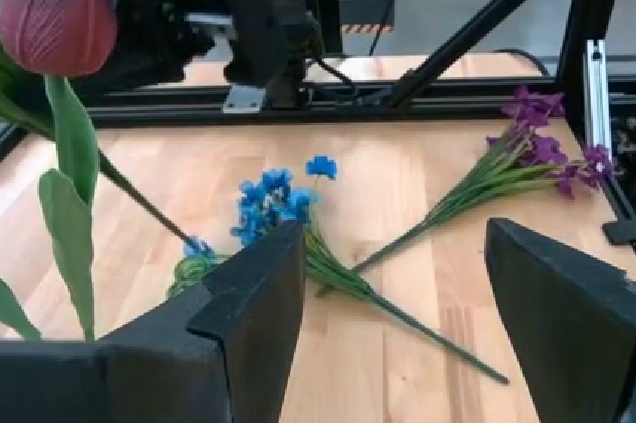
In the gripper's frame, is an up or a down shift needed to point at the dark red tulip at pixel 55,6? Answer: up
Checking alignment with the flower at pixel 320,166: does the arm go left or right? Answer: left
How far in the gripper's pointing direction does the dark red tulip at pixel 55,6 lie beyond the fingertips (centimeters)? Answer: ~5.4 centimeters
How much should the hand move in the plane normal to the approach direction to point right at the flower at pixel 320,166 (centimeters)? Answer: 4.5 centimeters to the left, 12.3 centimeters down
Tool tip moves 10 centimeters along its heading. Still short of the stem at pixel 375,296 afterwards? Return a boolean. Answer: true
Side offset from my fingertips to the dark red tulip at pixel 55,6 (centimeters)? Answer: 9.9 centimeters to the left
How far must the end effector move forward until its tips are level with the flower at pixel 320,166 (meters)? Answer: ~0.388 meters
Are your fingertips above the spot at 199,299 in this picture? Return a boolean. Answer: true
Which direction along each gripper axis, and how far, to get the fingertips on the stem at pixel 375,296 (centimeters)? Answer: 0.9 centimeters to the right, 19.2 centimeters down, 25.5 centimeters forward
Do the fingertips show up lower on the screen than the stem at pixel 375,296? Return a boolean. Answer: false
